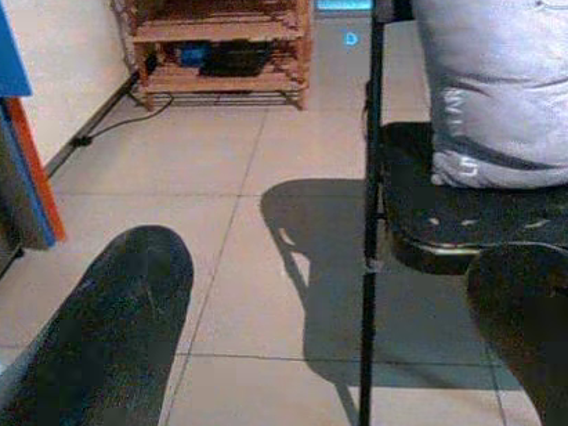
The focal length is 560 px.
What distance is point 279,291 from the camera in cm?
111.4

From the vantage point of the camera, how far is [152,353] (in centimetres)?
7.8

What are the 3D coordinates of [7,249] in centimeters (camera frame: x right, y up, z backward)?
(-60.1, -8.0, -123.8)

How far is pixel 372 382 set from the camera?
92.8cm

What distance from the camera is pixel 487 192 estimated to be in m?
0.746

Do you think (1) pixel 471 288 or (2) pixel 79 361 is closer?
(2) pixel 79 361

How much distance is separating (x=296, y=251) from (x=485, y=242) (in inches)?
22.92

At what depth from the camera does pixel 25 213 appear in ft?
4.048

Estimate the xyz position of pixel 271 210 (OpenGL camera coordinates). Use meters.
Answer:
(-0.028, 0.004, -1.336)

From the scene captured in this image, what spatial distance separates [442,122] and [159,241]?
0.722m

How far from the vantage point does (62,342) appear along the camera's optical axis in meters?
0.067

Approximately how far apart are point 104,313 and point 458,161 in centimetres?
73.2

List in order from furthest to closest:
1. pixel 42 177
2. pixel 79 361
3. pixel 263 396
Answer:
1. pixel 42 177
2. pixel 263 396
3. pixel 79 361

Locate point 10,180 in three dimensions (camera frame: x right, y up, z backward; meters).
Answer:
(-0.569, 0.067, -1.186)

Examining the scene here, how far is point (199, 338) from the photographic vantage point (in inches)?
40.45

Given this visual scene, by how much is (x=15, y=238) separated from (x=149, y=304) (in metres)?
1.317

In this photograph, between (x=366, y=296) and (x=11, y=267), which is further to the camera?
(x=11, y=267)

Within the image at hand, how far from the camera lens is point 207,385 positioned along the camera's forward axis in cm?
94.4

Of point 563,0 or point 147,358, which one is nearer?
point 147,358

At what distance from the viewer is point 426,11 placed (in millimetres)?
742

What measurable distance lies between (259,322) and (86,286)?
99.0 centimetres

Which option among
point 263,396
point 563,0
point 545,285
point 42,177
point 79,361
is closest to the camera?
point 79,361

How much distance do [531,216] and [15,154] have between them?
98.7cm
